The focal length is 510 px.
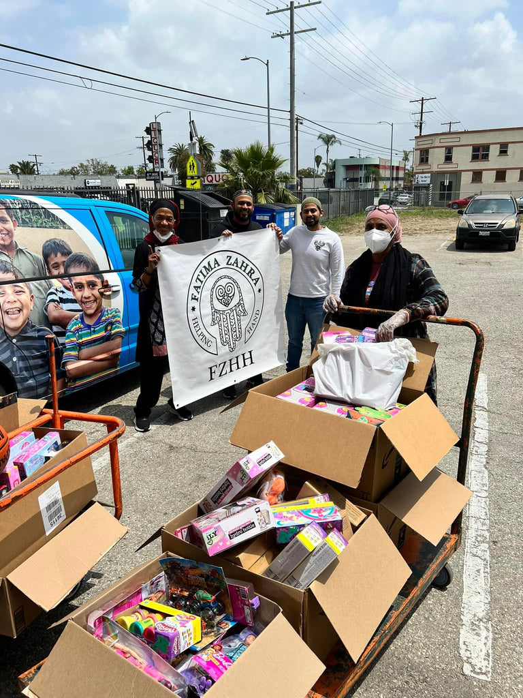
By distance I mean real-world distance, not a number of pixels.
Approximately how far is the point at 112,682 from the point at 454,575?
2.08 meters

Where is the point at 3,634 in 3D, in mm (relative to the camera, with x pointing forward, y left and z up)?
(1991, 1004, -1110)

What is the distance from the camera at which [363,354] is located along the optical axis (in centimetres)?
270

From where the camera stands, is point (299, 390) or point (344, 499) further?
point (299, 390)

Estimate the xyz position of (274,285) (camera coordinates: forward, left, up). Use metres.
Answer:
(5.36, -0.14, 0.67)

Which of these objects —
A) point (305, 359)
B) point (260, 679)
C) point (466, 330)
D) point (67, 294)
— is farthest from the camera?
point (466, 330)

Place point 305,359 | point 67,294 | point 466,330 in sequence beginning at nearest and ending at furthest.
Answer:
point 67,294, point 305,359, point 466,330

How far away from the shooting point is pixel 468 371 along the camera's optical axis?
620 centimetres

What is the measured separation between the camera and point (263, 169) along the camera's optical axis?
2033cm

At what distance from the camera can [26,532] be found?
212 cm

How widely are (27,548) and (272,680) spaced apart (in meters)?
1.17

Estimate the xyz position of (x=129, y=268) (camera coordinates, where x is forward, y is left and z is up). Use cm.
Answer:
(513, 133, 81)

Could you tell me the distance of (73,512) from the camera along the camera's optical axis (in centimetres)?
242

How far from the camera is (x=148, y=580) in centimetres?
205

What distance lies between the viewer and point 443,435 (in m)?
2.50

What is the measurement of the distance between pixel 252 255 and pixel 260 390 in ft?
8.22

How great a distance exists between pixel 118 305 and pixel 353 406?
9.98ft

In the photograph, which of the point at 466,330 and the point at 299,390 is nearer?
the point at 299,390

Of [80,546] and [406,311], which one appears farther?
[406,311]

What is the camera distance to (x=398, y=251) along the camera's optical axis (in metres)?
3.04

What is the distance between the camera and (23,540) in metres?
2.11

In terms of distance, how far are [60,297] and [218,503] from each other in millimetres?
2786

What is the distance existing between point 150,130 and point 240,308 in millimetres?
15774
